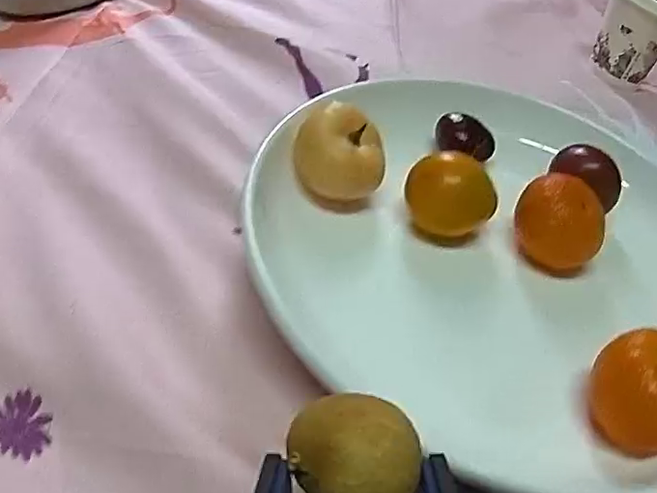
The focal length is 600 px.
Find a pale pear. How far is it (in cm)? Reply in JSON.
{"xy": [338, 153], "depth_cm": 24.9}
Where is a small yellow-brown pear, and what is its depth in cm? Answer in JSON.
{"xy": [355, 457], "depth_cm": 11.1}
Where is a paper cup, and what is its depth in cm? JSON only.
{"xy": [635, 35], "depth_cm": 42.1}
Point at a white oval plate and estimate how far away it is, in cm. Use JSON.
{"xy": [382, 325], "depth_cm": 23.0}
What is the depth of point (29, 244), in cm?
23.1
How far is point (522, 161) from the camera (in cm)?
31.9
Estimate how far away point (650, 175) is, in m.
0.310
